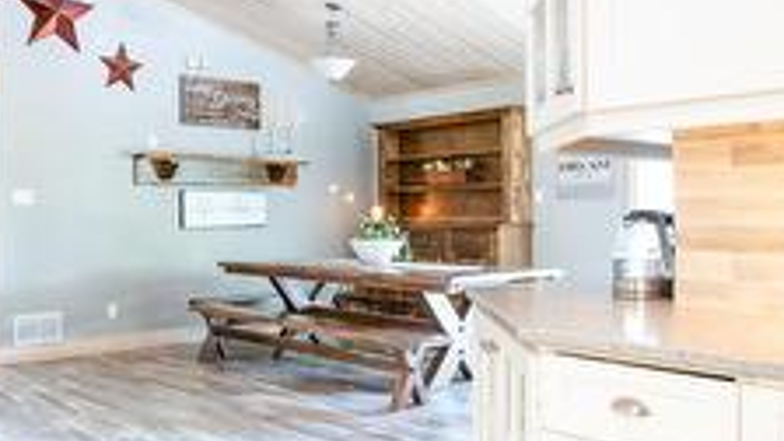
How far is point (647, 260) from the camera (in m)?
2.336
